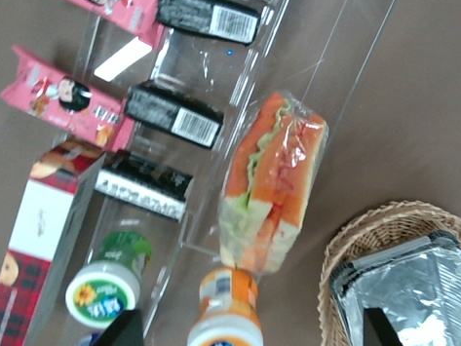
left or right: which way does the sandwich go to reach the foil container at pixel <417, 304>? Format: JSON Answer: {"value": "right"}
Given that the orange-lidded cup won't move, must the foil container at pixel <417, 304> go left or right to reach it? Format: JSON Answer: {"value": "left"}
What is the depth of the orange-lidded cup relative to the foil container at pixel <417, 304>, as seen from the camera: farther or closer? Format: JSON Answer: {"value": "closer"}
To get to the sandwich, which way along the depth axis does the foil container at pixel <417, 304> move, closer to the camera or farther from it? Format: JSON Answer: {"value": "closer"}
